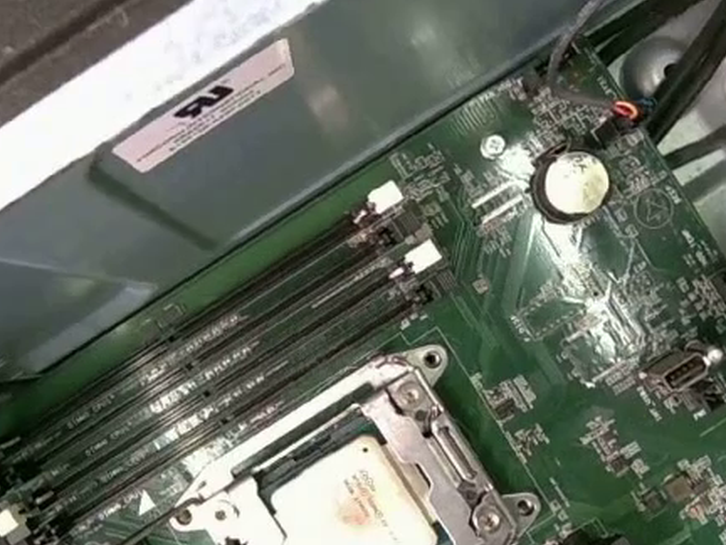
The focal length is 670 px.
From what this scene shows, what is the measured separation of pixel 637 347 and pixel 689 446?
0.118ft

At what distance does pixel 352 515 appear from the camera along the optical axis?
199 mm

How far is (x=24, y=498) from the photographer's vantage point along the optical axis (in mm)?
191

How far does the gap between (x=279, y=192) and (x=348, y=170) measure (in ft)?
0.096

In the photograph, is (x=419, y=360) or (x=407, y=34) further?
(x=419, y=360)

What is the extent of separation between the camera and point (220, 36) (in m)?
0.065

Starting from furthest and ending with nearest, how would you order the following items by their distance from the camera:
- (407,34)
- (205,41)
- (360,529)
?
(360,529) → (407,34) → (205,41)

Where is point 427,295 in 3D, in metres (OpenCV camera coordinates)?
(0.019, 0.007, 0.199)

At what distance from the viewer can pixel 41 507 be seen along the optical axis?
19.5 cm

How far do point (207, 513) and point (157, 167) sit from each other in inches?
5.08

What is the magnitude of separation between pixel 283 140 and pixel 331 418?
96mm

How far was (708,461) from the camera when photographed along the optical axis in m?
0.214

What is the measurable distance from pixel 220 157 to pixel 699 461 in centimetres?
18.0

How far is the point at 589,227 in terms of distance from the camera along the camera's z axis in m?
0.217

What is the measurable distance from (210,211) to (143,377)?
7.4 cm

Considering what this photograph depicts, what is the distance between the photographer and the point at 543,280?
215 millimetres

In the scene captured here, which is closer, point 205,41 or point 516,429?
point 205,41

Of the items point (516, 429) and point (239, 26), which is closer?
point (239, 26)

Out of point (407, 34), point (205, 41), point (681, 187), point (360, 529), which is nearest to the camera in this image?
point (205, 41)

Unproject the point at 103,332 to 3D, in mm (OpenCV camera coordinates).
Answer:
(-84, 19, 209)

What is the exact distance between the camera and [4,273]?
4.71 inches

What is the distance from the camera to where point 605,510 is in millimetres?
211

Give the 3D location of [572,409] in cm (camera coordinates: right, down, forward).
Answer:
(6.7, 4.4, 21.3)
